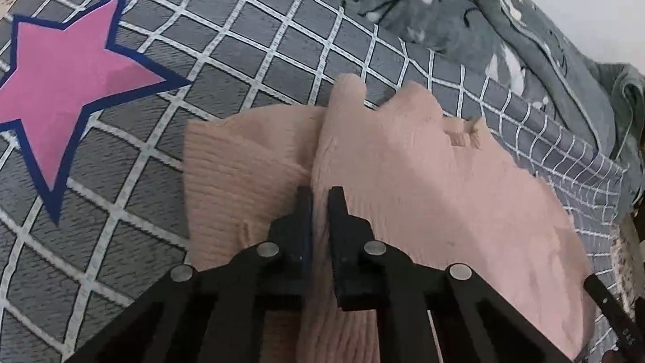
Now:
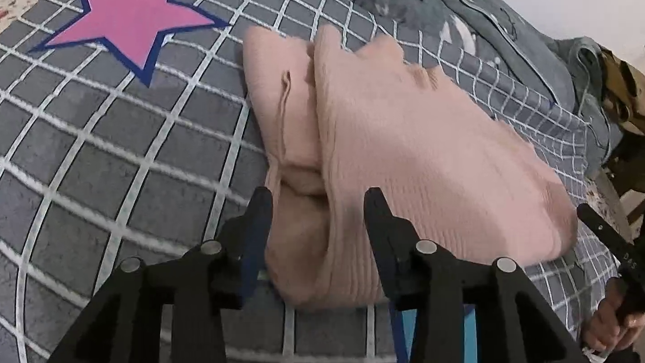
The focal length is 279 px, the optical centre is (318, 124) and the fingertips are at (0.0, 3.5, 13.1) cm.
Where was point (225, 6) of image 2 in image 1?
[184, 49]
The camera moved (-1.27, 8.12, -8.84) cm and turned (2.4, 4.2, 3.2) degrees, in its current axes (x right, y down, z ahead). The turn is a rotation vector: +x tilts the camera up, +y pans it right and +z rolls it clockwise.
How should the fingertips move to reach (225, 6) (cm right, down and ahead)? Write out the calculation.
Match in image 1: (184, 49)
Lens distortion: large, but it has little effect on this depth
Without the rotation = (184, 49) rotated by (-2.4, -4.2, -3.2) degrees = (156, 67)
Shift in x = 156 − 225 = -69 px
Pixels from centre = 156 − 318 = -162 px
Depth = (focal length × move right − pixels from centre × move ahead) ÷ shift = (279 × (-1.27) − (-162) × (-8.84)) ÷ (-69) = (-354.33 − 1432.08) ÷ (-69) = -1786.41 ÷ (-69) = 25.9 cm
Right of the camera ≈ -9.6 cm
Down from the camera ≈ -12.1 cm
Offset = (right, down, depth) − fingertips = (-9.6, -12.1, 25.9) − (0.0, 3.5, 13.1) = (-9.6, -15.6, 12.8) cm
If I closed now, would that point be between the fingertips? no
